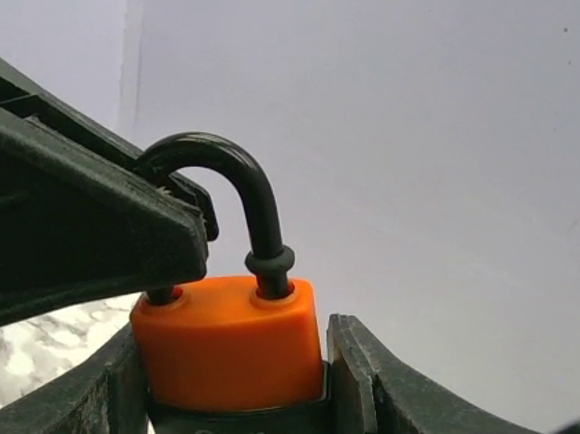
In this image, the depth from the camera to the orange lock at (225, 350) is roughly 12cm.
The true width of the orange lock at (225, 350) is 4cm.
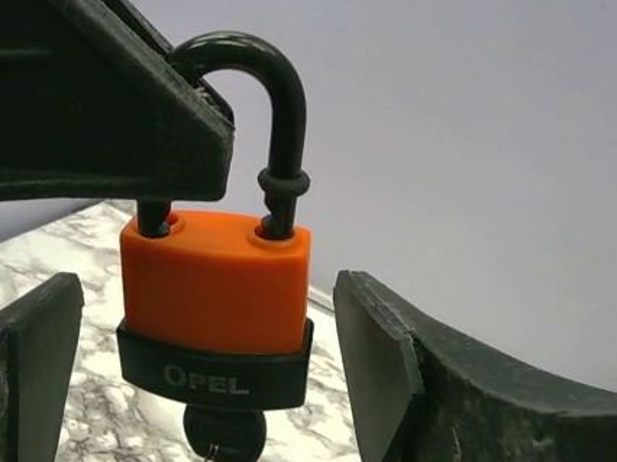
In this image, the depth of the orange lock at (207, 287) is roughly 11cm.
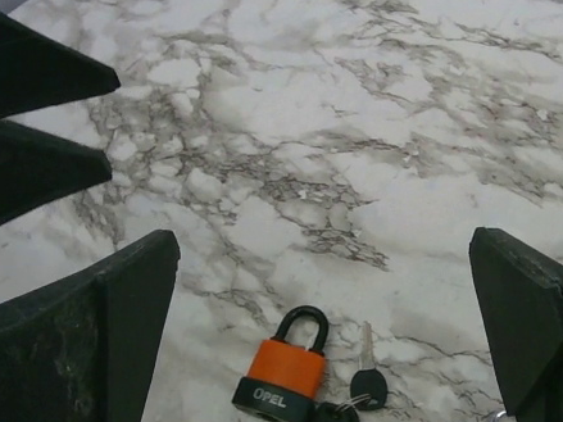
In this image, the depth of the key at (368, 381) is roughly 30cm.
